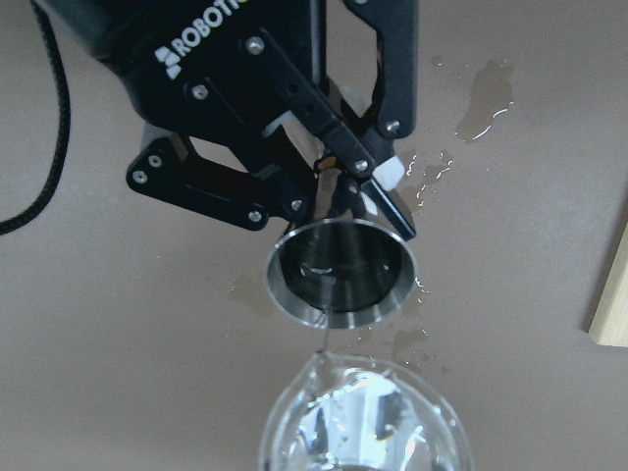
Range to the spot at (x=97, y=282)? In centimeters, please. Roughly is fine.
about 42 centimeters

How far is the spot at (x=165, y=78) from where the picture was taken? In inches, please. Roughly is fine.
about 6 inches

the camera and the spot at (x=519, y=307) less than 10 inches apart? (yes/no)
no

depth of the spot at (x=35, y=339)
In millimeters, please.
about 447 millimeters

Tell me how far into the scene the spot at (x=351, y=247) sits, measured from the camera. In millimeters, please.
about 159 millimeters

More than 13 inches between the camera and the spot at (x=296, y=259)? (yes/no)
no

